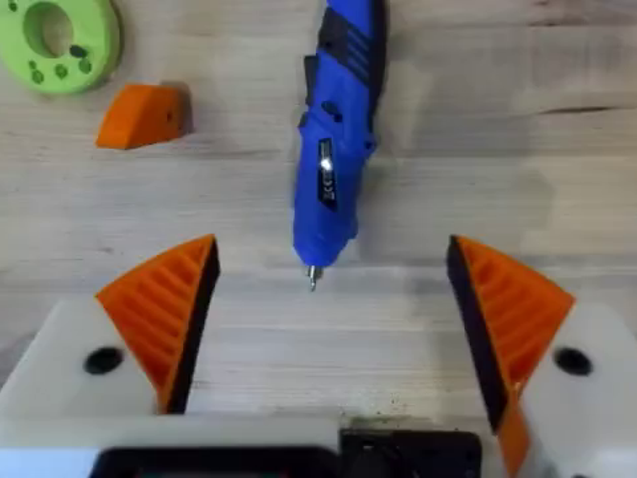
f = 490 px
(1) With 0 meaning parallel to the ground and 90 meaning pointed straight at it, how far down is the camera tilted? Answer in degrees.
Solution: 73
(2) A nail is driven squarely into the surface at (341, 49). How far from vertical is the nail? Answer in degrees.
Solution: 12
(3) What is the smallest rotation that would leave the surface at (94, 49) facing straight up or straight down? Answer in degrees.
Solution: 4
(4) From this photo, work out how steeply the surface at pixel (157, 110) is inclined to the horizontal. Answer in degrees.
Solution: 87
